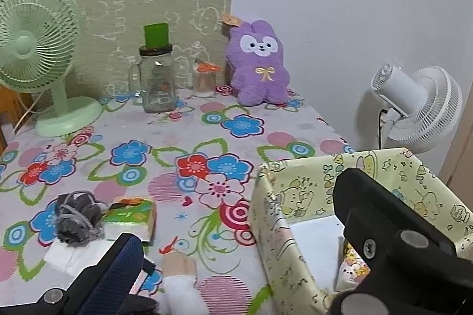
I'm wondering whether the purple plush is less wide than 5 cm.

no

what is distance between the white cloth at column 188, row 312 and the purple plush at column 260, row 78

approximately 50.5 cm

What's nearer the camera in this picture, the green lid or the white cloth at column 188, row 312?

the white cloth

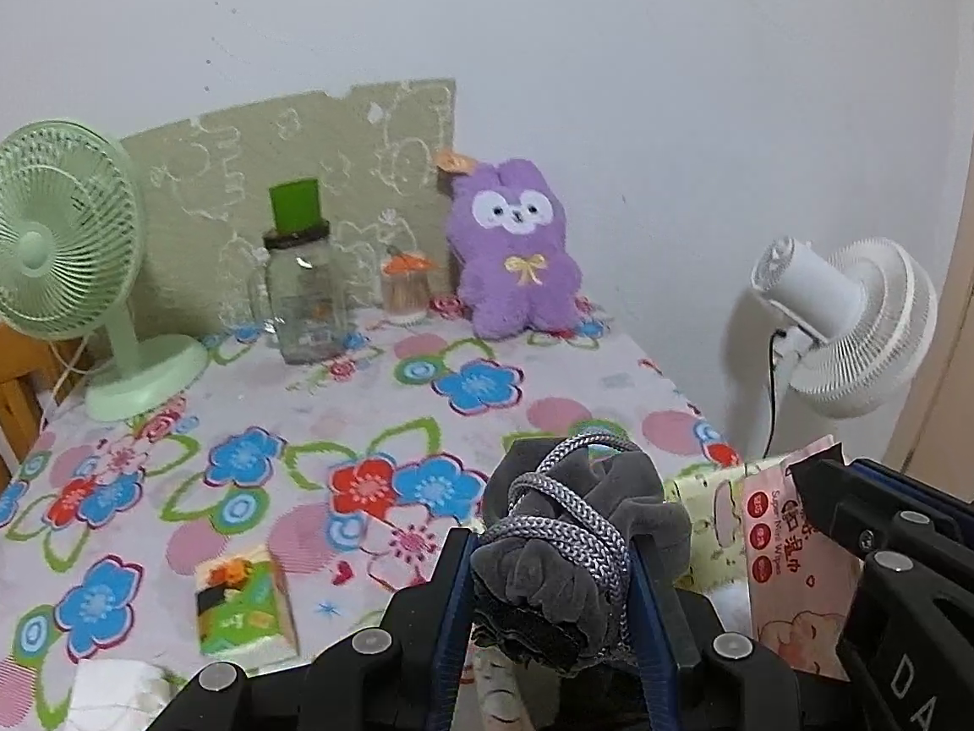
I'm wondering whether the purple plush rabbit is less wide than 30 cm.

yes

